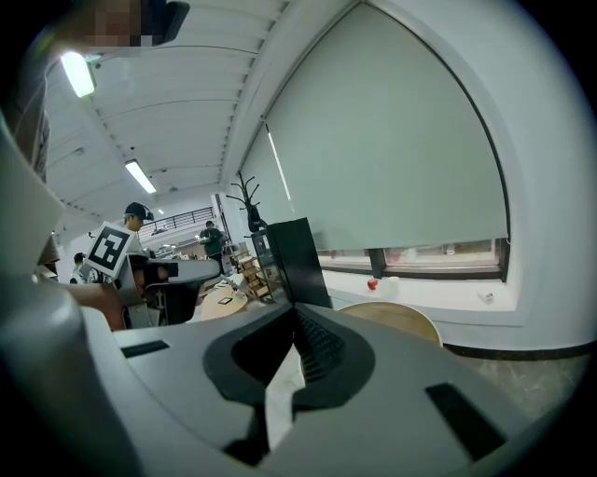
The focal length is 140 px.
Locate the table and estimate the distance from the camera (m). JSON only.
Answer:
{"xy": [396, 322], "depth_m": 0.623}

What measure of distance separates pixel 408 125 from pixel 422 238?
2.265 feet

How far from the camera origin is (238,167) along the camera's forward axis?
9.568ft

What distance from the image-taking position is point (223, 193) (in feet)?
13.05

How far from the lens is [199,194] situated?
3496mm

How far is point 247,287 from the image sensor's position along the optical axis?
8.042ft

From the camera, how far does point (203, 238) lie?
10.562ft

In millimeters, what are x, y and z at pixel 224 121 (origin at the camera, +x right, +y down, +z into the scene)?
(-1241, -1880, 1799)

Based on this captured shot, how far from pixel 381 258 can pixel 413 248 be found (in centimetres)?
27.5

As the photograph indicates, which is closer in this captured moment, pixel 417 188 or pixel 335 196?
pixel 417 188

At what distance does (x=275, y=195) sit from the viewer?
1.97m

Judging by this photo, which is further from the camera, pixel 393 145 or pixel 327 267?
pixel 327 267

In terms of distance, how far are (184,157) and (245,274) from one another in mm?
2641

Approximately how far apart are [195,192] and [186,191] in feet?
0.88

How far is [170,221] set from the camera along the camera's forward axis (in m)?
5.20

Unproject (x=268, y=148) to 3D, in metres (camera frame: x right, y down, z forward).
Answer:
(-0.444, -1.231, 1.802)

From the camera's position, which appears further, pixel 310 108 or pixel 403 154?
pixel 310 108

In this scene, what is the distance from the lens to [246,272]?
8.094 feet
